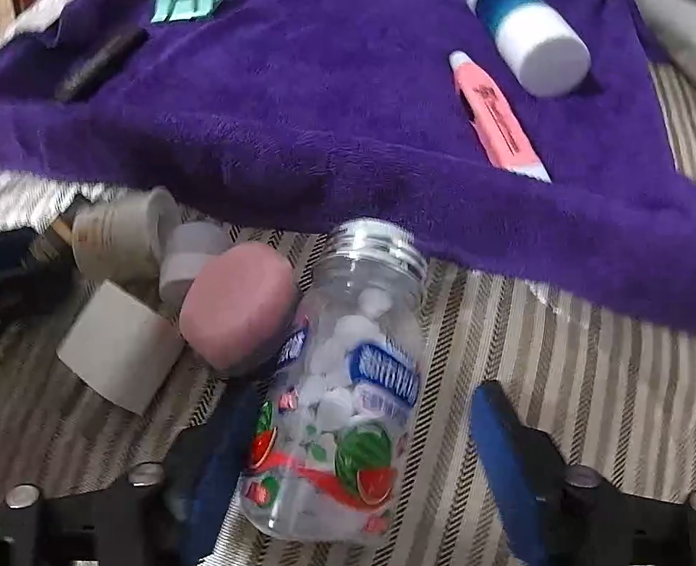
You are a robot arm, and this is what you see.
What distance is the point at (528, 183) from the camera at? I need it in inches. 4.3
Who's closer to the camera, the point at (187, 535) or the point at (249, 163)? point at (187, 535)
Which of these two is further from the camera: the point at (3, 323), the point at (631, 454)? point at (3, 323)
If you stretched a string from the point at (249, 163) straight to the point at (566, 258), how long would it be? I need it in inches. 3.9
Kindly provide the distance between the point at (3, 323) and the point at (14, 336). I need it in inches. 0.5
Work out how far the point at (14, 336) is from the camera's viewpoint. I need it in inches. 5.5
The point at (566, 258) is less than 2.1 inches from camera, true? No
